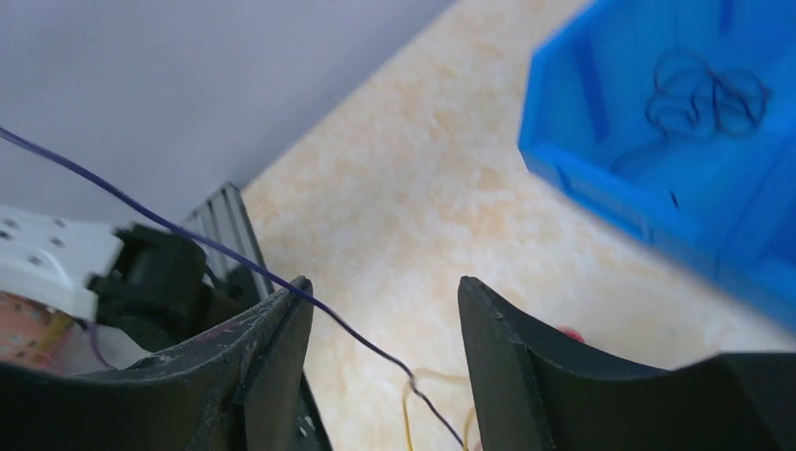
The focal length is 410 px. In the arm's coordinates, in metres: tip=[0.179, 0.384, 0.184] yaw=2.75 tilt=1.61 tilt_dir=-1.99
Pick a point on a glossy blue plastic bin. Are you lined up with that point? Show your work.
Glossy blue plastic bin: pixel (700, 197)
Going straight down, the gripper lands at: (512, 417)
Offset right in the picture ≈ 0.155 m
Offset up in the picture ≈ 0.112 m
Picture right, in the arm's axes = (cos(yaw), sin(yaw)) = (cos(2.75), sin(2.75)) = (-0.924, 0.382)
Picture up, in the arm's axes = (-sin(yaw), cos(yaw)) = (-0.382, -0.924)
Move = offset right * picture right + offset up * picture up = 0.155 * (-0.924, 0.382) + 0.112 * (-0.382, -0.924) = (-0.186, -0.044) m
New position = tip + move = (0.179, 0.384) + (-0.186, -0.044) = (-0.007, 0.340) m
Length of the move = sqrt((-0.186)^2 + (-0.044)^2) = 0.191 m
Lined up (within 0.02 m)? 0.191 >= 0.02, so no
